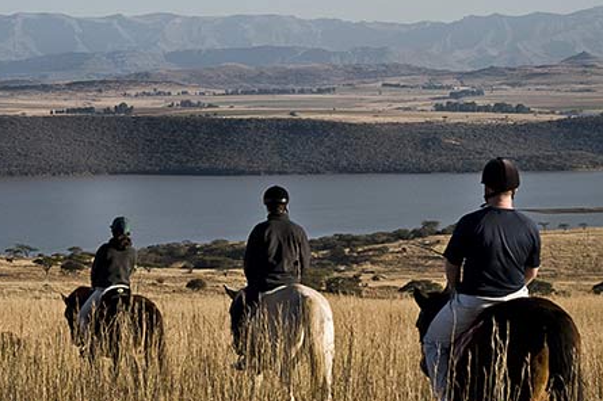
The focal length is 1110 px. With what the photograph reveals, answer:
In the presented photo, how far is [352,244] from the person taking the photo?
197 feet

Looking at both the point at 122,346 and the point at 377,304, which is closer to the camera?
the point at 122,346

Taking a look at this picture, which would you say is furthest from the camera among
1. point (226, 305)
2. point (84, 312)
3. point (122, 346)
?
point (226, 305)

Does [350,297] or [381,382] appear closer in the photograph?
[381,382]

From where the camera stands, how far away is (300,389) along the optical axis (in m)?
7.51

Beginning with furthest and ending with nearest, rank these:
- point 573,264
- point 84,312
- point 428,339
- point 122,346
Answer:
point 573,264 → point 84,312 → point 122,346 → point 428,339

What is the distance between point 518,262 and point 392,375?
1.49 meters

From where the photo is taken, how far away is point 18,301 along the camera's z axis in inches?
1056

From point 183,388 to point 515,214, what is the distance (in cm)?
263

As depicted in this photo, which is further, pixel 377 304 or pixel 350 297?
pixel 350 297

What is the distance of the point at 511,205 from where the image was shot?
6589 millimetres

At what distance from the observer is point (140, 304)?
9526 millimetres

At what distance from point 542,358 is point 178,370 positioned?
3.01 m

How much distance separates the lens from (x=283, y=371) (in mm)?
7758

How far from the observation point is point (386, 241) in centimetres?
6034

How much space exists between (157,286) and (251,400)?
29902 millimetres

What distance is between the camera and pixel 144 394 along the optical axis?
24.0 ft

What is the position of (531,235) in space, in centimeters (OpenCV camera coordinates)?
(132, 20, 643)

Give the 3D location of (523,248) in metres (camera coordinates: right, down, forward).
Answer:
(1.28, 0.28, 6.41)

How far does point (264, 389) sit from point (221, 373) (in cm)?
93

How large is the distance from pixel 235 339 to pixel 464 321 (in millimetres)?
2456

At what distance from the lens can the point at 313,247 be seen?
62.2 meters

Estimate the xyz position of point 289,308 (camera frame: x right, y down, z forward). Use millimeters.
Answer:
(-90, 791, 8108)
